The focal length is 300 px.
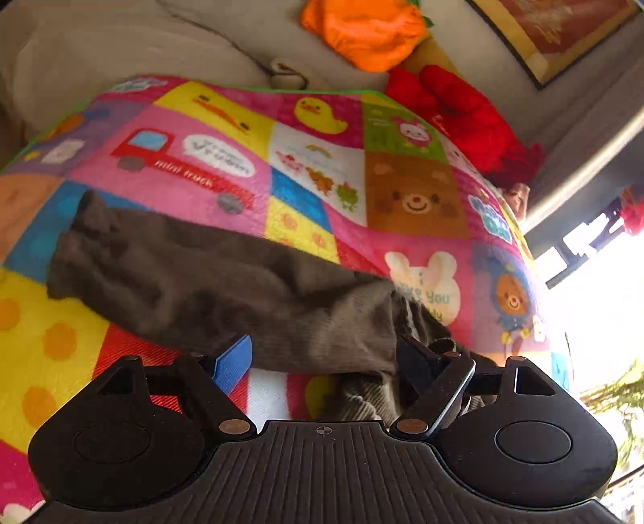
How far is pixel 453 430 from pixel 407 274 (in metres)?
0.43

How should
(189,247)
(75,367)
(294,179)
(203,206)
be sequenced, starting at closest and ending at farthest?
1. (75,367)
2. (189,247)
3. (203,206)
4. (294,179)

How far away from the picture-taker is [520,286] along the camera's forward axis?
471mm

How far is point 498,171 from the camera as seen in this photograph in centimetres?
80.5

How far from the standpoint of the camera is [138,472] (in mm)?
41

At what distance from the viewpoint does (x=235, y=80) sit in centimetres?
61.1

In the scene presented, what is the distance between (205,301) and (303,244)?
0.15 metres

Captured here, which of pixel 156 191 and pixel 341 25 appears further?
pixel 341 25

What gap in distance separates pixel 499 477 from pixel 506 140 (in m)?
1.03

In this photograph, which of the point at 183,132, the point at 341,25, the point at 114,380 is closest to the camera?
the point at 114,380

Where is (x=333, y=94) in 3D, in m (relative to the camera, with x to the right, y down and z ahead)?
(0.025, -0.429, 0.657)

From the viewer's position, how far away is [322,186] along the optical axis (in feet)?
1.58

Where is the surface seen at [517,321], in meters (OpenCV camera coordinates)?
(0.343, 0.093, 0.449)

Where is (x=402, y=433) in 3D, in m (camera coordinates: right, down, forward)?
(0.018, 0.037, 0.060)

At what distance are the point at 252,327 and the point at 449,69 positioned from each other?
44.59 inches

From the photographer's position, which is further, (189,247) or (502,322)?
(502,322)

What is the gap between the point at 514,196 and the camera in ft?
2.48

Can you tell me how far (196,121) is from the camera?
33.0 cm

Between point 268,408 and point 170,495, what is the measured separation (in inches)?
5.90

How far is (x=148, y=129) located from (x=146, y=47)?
1.399 feet

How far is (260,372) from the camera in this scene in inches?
7.62

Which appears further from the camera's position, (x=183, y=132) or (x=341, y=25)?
(x=341, y=25)

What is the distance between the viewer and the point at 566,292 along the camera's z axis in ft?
7.06
